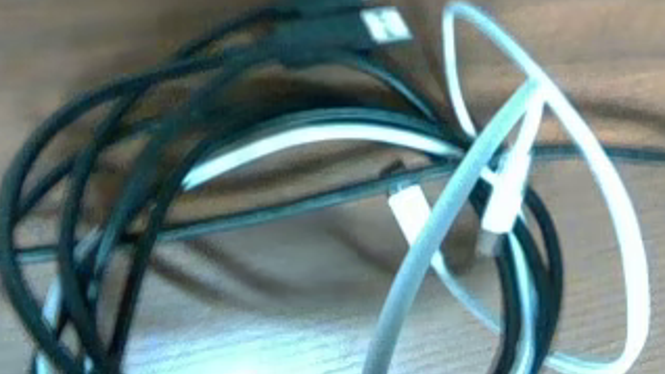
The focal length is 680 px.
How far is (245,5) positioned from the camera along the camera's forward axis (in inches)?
7.94

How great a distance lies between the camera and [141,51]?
197 mm

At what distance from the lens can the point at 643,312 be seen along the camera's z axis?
8.86 inches

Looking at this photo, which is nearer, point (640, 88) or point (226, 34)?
point (226, 34)

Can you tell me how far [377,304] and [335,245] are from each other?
2.3 centimetres

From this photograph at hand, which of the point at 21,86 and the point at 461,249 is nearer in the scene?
the point at 21,86

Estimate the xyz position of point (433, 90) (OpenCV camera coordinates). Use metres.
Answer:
(0.032, -0.030, 0.212)

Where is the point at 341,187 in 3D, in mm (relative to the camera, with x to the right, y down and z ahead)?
(3, 0, 207)

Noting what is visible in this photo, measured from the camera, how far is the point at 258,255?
20.4cm

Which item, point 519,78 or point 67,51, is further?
point 519,78

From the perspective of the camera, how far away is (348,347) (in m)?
0.209

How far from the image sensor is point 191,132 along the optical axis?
0.200 metres

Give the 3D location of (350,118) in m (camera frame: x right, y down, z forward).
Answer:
(0.005, -0.020, 0.199)

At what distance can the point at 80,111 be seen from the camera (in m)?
0.193

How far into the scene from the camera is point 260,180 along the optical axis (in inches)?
8.01

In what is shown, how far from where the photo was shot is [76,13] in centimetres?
19.4

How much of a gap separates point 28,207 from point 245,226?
60 millimetres

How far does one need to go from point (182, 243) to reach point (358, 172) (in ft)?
0.184

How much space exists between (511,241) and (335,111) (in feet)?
0.211

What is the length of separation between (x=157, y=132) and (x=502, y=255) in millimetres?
107

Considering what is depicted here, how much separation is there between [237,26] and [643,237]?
5.87 inches
